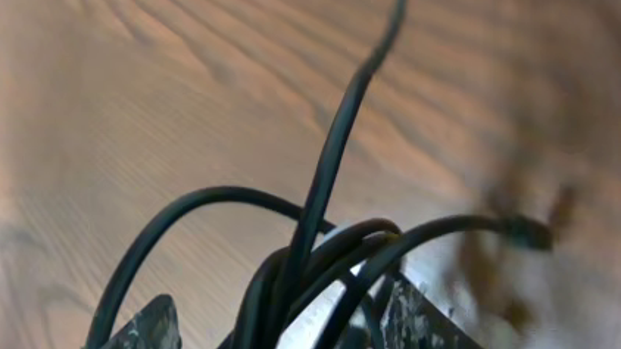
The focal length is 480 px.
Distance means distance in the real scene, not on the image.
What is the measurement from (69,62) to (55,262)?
0.524ft

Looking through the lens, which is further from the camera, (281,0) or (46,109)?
(46,109)

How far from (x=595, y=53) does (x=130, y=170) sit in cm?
26.6

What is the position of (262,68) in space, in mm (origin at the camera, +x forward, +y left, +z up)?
(258, 26, 58)

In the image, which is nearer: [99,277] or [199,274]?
[199,274]

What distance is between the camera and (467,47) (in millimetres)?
200

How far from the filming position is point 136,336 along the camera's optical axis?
7.8 cm

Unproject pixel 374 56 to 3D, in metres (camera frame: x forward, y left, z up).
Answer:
(0.222, -0.029, 0.054)

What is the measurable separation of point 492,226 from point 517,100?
4.9cm

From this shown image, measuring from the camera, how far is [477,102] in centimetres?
19.6

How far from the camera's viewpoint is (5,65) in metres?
0.434

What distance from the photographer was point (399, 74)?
0.215 meters

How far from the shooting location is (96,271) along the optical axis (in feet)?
1.076

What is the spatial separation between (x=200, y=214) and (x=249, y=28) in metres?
0.110

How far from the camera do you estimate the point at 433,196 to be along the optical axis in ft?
0.665

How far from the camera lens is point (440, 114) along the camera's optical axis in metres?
0.204

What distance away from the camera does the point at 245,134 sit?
261mm

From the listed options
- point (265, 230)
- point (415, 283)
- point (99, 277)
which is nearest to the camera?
point (415, 283)

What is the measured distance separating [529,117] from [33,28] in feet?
1.357

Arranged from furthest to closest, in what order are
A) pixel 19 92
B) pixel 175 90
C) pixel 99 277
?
pixel 19 92, pixel 99 277, pixel 175 90

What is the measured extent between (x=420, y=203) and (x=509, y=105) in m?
0.052

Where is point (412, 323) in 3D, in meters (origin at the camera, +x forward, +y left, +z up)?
(0.085, -0.018, -0.026)

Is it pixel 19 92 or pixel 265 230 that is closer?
pixel 265 230
